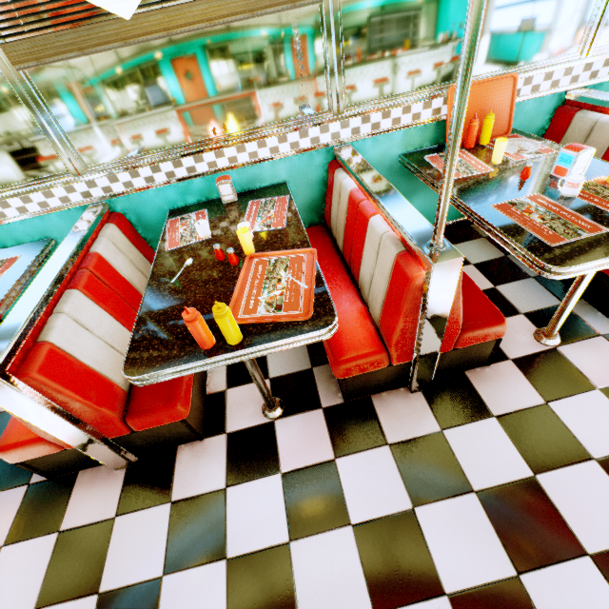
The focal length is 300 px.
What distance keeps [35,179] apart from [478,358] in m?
3.40

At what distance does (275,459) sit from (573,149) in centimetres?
257

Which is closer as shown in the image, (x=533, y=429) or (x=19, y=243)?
(x=533, y=429)

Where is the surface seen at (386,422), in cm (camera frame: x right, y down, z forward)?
(52, 75, 192)

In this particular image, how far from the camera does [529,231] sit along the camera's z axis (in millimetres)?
1605

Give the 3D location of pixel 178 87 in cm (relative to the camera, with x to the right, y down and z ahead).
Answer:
(-85, -147, 206)

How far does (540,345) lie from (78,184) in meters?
3.57

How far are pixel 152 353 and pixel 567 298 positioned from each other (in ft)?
7.86

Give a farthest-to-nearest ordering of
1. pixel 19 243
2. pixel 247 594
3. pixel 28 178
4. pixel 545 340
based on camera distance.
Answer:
pixel 19 243
pixel 28 178
pixel 545 340
pixel 247 594

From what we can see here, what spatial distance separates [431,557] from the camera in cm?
145

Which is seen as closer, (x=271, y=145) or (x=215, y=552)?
(x=215, y=552)

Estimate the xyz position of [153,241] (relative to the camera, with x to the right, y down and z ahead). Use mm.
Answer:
(-1351, -567, 2727)

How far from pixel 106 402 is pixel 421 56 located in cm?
307

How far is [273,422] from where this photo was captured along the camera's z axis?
2.04 metres

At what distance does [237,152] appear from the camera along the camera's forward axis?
2365mm

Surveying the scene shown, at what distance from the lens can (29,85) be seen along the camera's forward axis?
1.91 metres

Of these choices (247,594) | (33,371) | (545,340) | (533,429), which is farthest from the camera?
(545,340)

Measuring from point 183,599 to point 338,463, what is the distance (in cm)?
98

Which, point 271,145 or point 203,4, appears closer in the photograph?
point 203,4

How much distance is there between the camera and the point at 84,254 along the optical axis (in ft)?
6.63

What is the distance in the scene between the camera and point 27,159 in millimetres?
2178

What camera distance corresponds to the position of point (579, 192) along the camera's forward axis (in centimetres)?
175

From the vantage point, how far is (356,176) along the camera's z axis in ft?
6.69
